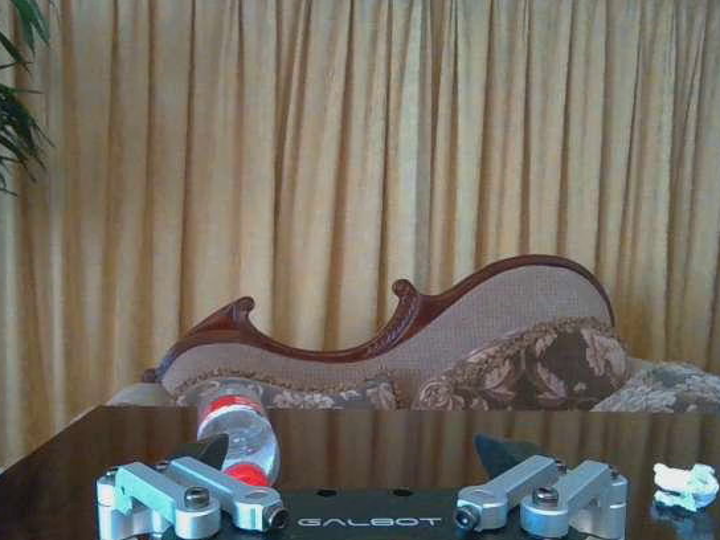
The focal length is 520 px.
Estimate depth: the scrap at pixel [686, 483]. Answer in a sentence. Its depth is about 0.402m.
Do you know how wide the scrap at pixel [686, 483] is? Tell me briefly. Roughly 0.033m.
